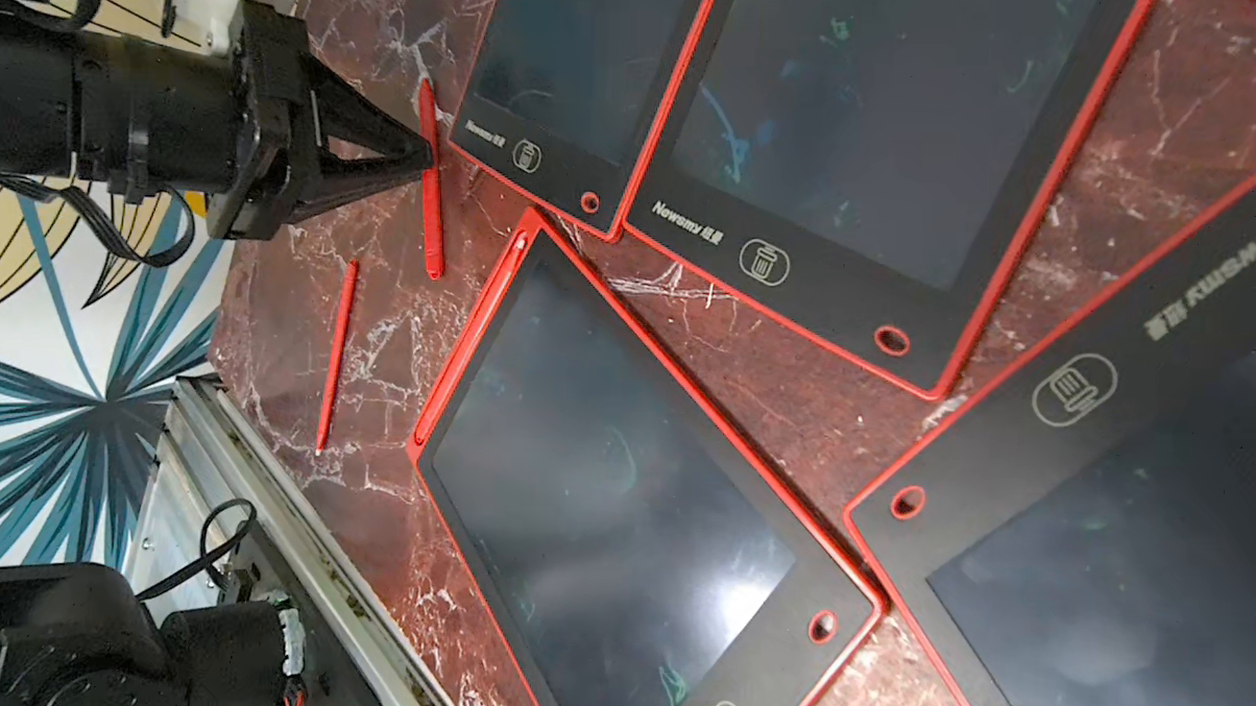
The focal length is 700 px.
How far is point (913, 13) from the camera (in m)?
0.221
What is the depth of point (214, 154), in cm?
30.3
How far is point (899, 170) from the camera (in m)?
0.218
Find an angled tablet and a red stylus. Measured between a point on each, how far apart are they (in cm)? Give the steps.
Angled tablet: at (679, 603), depth ~ 25.4 cm
Red stylus: at (429, 107), depth ~ 40.4 cm
Offset across the image ~ 25.3 cm
Depth offset = 40.4 - 25.4 = 15.0 cm
Total distance = sqrt(offset across the image**2 + depth offset**2) = sqrt(25.3**2 + 15.0**2) = 29.4 cm
